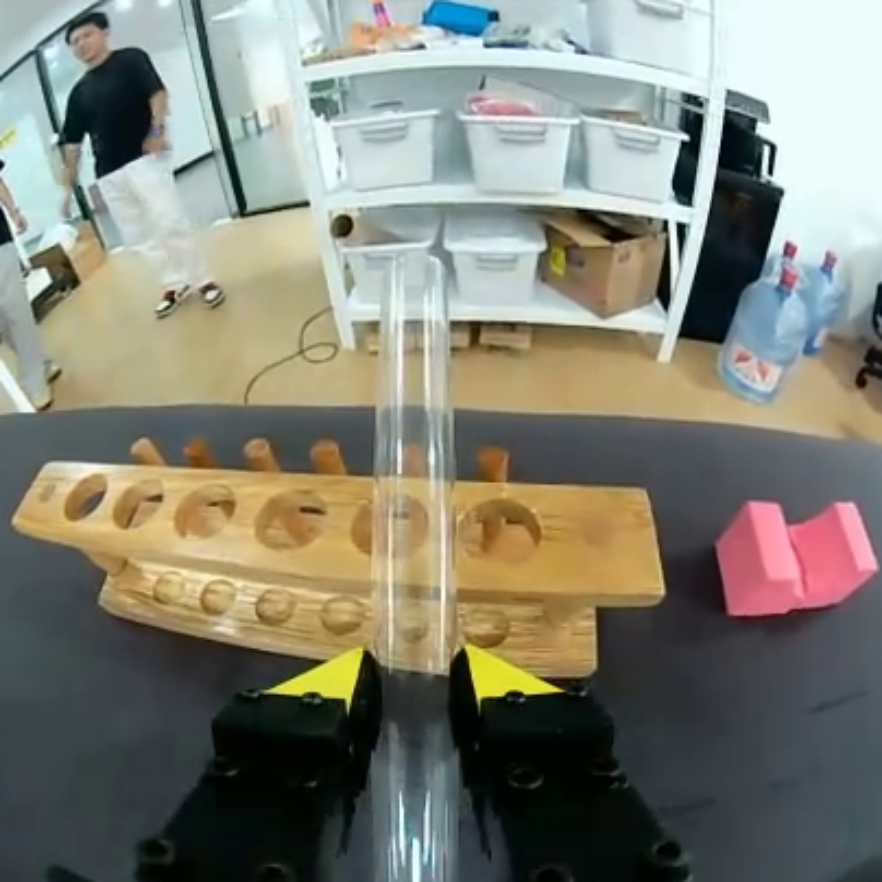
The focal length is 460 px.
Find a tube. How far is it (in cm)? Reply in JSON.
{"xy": [415, 771], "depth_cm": 8.9}
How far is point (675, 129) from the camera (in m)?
0.886
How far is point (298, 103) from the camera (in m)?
0.896
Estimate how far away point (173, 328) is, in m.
1.905
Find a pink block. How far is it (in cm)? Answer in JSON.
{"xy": [758, 570], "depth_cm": 16.1}
